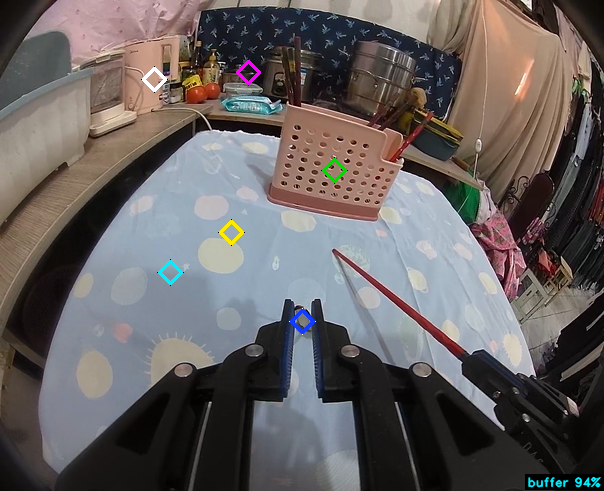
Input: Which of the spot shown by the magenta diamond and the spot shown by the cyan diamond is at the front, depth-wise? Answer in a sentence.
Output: Between the spot shown by the cyan diamond and the spot shown by the magenta diamond, the nearer to the camera turns out to be the spot shown by the cyan diamond.
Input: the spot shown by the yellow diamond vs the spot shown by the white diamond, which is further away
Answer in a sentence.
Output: Comparing the spot shown by the white diamond and the spot shown by the yellow diamond, the more distant object is the spot shown by the white diamond.
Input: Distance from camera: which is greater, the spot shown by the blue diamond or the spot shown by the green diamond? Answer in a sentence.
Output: Between the spot shown by the green diamond and the spot shown by the blue diamond, the one that lies farther from the camera is the spot shown by the green diamond.
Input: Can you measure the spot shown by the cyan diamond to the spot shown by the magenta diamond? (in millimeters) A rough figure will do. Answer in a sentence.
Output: The real-world distance between the spot shown by the cyan diamond and the spot shown by the magenta diamond is approximately 1111 mm.
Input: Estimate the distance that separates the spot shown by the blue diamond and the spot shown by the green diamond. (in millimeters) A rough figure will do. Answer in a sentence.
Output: As the crow flies, the spot shown by the blue diamond to the spot shown by the green diamond is 204 mm.
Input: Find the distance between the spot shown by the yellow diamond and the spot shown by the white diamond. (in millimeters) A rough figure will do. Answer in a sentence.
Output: In the real scene, the spot shown by the yellow diamond and the spot shown by the white diamond are separated by 613 mm, point to point.
